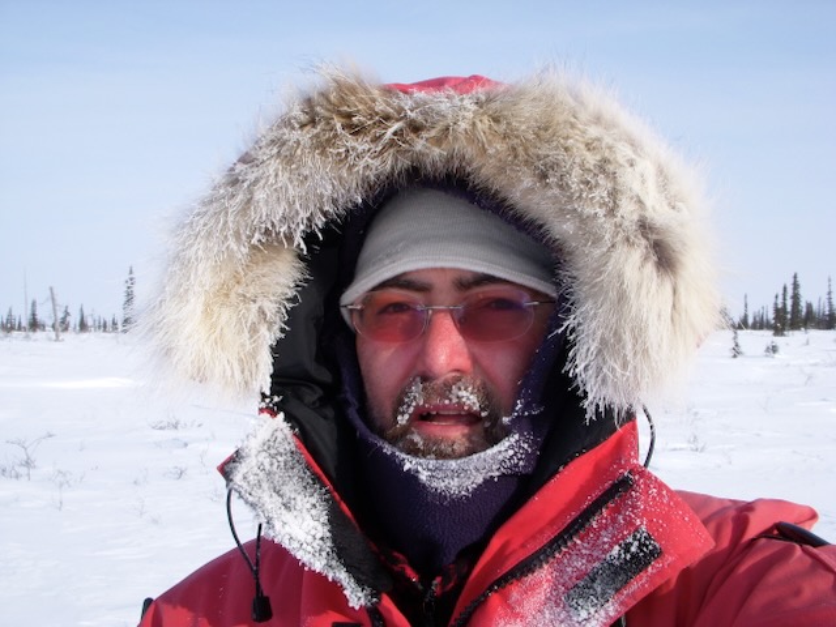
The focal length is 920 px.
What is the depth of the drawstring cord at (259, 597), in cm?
63.0
